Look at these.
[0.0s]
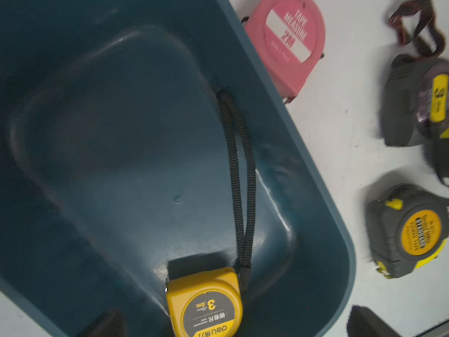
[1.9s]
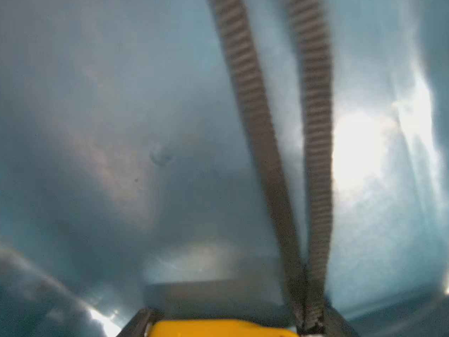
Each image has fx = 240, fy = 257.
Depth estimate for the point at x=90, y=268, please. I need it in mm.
84 millimetres, roughly.
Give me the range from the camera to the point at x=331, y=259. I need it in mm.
Roughly 80 millimetres.
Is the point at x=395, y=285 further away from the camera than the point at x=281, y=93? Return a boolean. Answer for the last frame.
True
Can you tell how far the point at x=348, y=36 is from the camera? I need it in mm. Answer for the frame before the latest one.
I'd say 218 millimetres.
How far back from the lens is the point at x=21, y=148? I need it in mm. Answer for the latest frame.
About 66 millimetres.
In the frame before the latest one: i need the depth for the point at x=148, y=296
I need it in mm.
About 190 millimetres.
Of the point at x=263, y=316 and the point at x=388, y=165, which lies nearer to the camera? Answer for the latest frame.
Looks like the point at x=388, y=165.
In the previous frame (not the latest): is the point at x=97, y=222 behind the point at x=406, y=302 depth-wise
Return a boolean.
False
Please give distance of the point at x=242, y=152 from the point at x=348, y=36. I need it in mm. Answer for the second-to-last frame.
The distance is about 138 millimetres.
